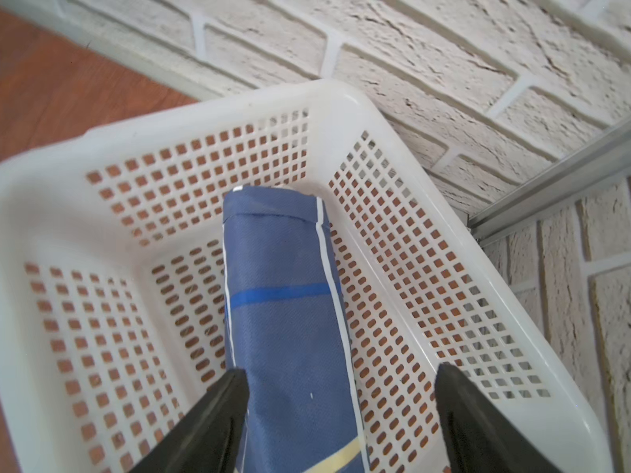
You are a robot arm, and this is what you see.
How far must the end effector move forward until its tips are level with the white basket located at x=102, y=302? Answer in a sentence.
The axial distance from the jaws to the white basket located at x=102, y=302 is 0.079 m.
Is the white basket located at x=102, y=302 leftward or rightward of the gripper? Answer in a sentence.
For alignment with the white basket located at x=102, y=302, the direction of travel is left.
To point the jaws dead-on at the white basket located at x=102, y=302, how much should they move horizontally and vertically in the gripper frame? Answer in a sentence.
In the gripper's own frame, pointing the fingers straight at the white basket located at x=102, y=302 calls for a shift of 0.170 m left and 0.033 m down.
